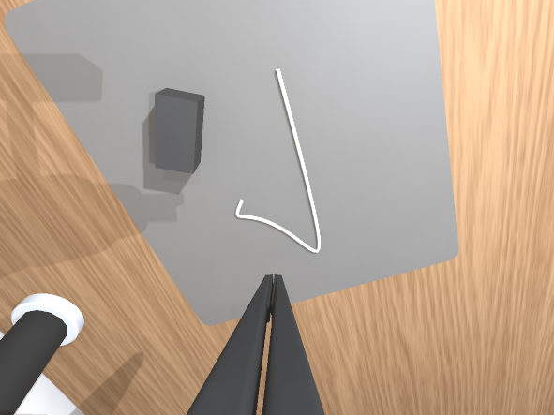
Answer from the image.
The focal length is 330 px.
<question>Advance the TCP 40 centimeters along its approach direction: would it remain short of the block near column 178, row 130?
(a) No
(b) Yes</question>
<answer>a</answer>
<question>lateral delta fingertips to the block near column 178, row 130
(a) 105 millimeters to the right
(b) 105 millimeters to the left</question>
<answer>b</answer>
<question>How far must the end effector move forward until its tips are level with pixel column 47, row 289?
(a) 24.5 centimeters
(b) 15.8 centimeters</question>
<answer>a</answer>
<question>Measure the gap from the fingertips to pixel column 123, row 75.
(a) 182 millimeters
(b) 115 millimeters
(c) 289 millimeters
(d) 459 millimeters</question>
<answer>c</answer>
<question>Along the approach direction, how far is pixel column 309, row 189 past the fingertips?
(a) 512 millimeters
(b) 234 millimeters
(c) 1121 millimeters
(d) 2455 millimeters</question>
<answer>b</answer>
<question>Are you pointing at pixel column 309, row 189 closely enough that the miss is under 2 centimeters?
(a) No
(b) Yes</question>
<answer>a</answer>
